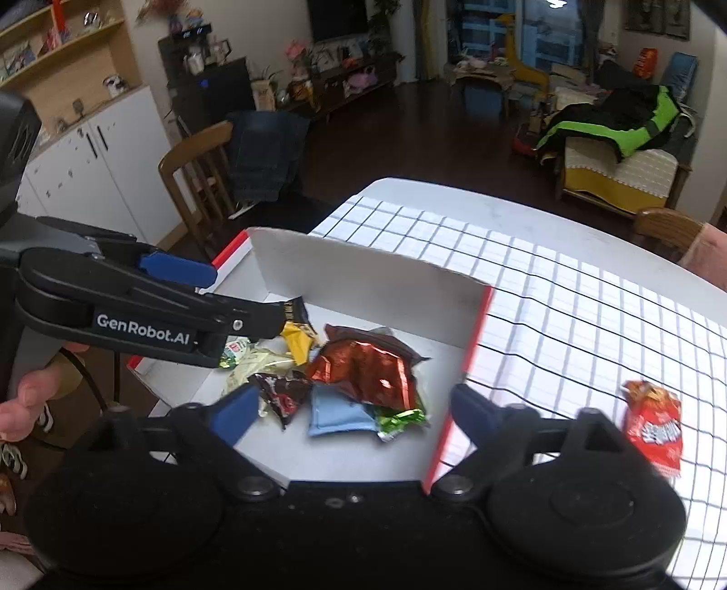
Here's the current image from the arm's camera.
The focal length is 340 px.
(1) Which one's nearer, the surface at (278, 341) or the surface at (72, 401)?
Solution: The surface at (278, 341)
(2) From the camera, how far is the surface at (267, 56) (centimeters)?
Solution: Approximately 214.7 centimeters
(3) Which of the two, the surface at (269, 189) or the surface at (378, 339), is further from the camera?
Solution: The surface at (269, 189)
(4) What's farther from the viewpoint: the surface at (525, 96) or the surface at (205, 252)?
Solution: The surface at (525, 96)
